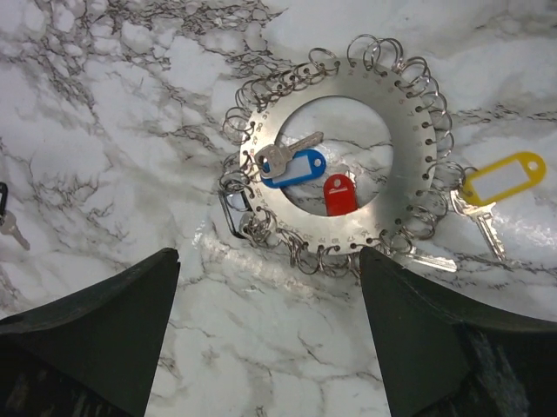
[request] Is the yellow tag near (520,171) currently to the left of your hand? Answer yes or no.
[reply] no
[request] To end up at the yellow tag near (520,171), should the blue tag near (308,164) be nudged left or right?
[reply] right
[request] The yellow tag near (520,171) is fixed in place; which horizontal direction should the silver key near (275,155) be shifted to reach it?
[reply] right
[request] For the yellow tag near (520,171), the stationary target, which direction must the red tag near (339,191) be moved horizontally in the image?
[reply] right
